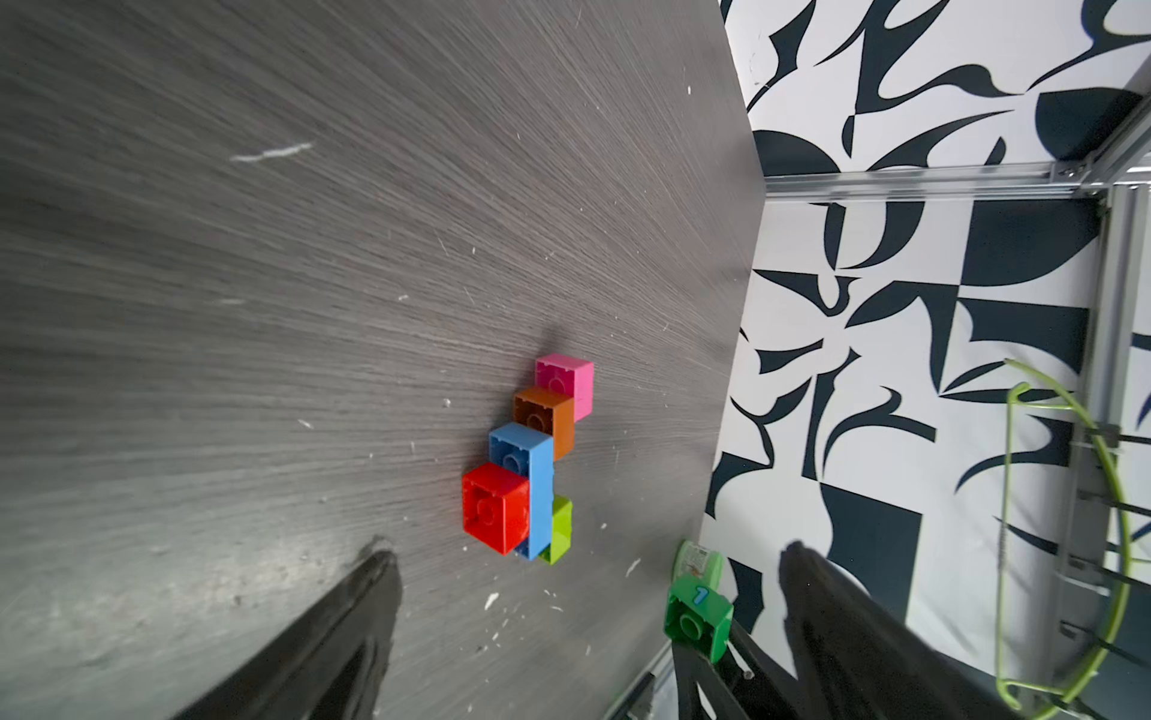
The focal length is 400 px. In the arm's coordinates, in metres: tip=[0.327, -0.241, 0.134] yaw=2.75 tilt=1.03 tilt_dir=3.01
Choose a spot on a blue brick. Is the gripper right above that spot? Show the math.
Blue brick: at (521, 448)
Where the gripper would land: (331, 446)
Gap right in the picture ≈ 0.077 m
Gap up in the picture ≈ -0.028 m
Picture right, in the arm's axes = (cos(yaw), sin(yaw)) = (cos(2.75), sin(2.75)) = (-0.924, 0.382)
Picture up, in the arm's axes = (-sin(yaw), cos(yaw)) = (-0.382, -0.924)
Move = gap right × picture right + gap up × picture up = 0.077 × (-0.924, 0.382) + (-0.028) × (-0.382, -0.924) = (-0.060, 0.055) m
Goal = tip + move = (0.327, -0.241) + (-0.060, 0.055) = (0.267, -0.186) m
Length of the move = √((-0.060)² + 0.055²) = 0.081 m
Lined up (within 0.02 m)? 0.081 ≥ 0.02, so no
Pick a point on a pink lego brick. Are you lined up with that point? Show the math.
Pink lego brick: at (565, 373)
Where the gripper would land: (331, 446)
Gap right in the picture ≈ 0.120 m
Gap up in the picture ≈ 0.000 m
Picture right, in the arm's axes = (cos(yaw), sin(yaw)) = (cos(2.75), sin(2.75)) = (-0.924, 0.382)
Picture up, in the arm's axes = (-sin(yaw), cos(yaw)) = (-0.382, -0.924)
Move = gap right × picture right + gap up × picture up = 0.120 × (-0.924, 0.382) + 0.000 × (-0.382, -0.924) = (-0.111, 0.046) m
Goal = tip + move = (0.327, -0.241) + (-0.111, 0.046) = (0.216, -0.195) m
Length of the move = √((-0.111)² + 0.046²) = 0.120 m
Lined up (within 0.02 m)? 0.120 ≥ 0.02, so no
